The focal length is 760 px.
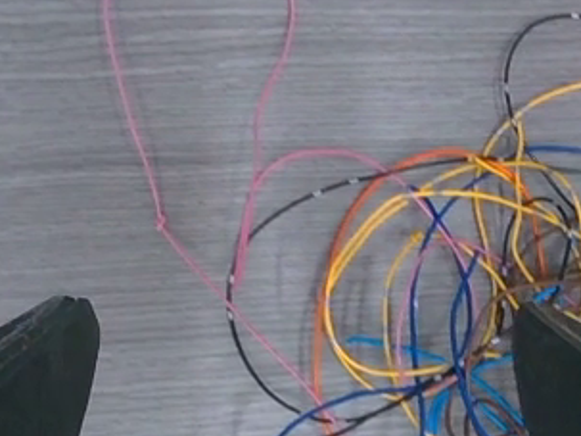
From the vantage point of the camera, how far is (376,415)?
28.9cm

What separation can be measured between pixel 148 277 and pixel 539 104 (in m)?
0.166

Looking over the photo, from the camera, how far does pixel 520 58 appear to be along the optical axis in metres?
0.296

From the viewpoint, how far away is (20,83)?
272mm

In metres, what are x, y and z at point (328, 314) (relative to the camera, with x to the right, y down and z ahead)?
(0.014, 0.036, 0.282)

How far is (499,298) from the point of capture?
0.953ft

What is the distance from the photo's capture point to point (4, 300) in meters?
0.271

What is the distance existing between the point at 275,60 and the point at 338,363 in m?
0.117

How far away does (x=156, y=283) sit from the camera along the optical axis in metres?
0.278

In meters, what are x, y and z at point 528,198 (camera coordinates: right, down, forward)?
(0.091, -0.007, 0.286)

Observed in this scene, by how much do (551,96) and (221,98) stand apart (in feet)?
0.429

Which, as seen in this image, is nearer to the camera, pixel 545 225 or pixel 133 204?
pixel 133 204

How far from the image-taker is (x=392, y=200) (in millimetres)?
284

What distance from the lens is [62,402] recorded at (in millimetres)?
131

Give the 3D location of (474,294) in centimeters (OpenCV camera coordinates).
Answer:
(7.2, 3.0, 29.3)

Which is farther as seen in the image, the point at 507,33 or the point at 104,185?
the point at 507,33

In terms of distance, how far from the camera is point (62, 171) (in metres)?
0.273

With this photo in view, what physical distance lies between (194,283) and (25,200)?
6.7 centimetres

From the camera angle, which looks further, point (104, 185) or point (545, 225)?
point (545, 225)

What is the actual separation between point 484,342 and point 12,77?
20.2 cm

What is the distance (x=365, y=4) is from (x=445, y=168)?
70 millimetres
